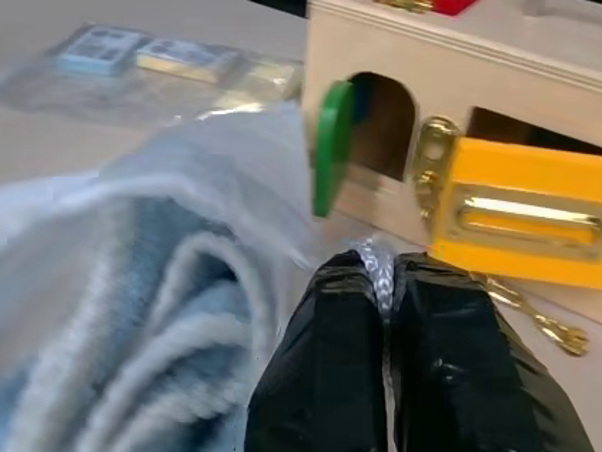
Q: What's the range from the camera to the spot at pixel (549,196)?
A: 26.0 cm
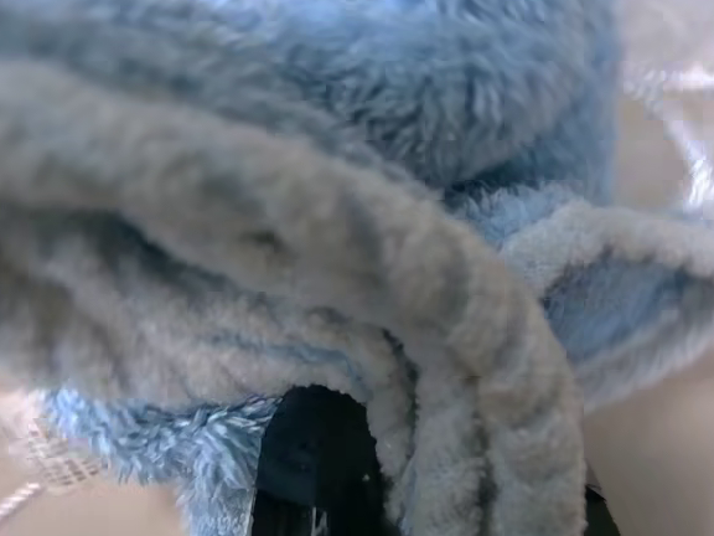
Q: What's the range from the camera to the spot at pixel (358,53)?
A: 6.2 cm
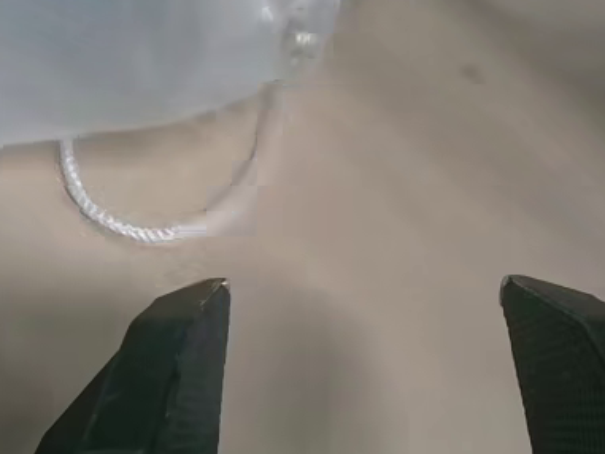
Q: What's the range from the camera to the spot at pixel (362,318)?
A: 14.0 cm
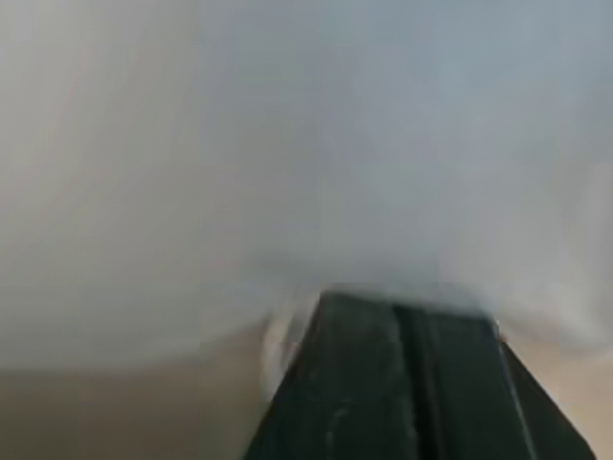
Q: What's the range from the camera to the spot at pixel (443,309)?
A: 7.3 cm
